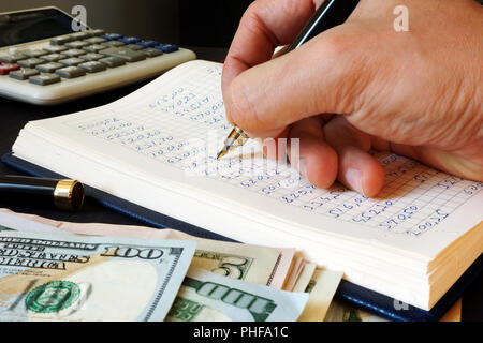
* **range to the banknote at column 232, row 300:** 31 cm
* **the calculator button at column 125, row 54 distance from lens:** 56 cm
